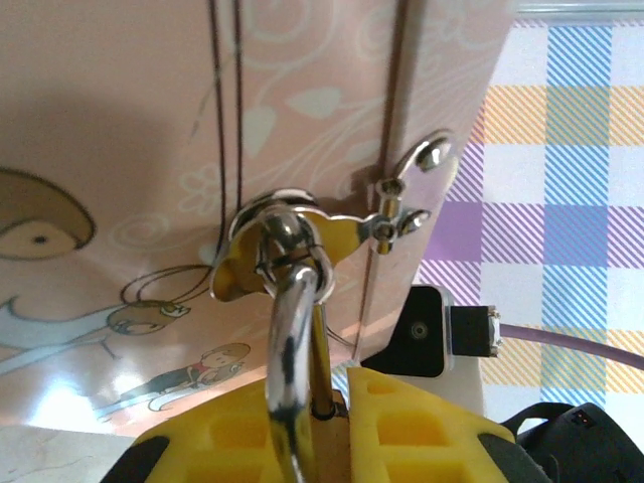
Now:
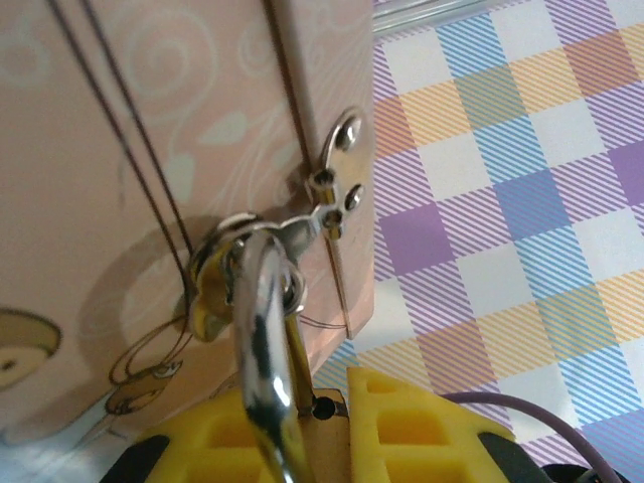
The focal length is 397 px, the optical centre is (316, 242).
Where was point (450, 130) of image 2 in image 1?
[523, 137]
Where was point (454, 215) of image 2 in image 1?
[495, 221]
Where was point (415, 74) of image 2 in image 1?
[509, 69]
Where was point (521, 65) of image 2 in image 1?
[623, 93]
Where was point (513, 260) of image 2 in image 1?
[536, 281]
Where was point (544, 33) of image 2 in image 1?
out of view
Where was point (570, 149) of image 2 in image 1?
[636, 194]
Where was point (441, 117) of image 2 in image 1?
[519, 121]
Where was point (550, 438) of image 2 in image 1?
hidden
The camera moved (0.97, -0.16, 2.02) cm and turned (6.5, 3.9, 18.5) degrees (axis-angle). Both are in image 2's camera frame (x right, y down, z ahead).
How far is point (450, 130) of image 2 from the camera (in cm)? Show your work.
In image 1: (523, 137)
Lens distortion: small
Without the rotation = (523, 137) rotated by (-6.5, -3.9, -18.5) degrees = (451, 134)
Parallax in y = 134 - 130 = 4 px, too small to triangulate
Estimated depth ≈ 59.6 cm
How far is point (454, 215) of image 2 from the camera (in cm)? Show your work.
In image 1: (495, 221)
Lens distortion: small
Without the rotation = (495, 221) rotated by (-6.5, -3.9, -18.5) degrees = (455, 216)
Parallax in x = 455 - 454 = 1 px, too small to triangulate
Estimated depth ≈ 57.8 cm
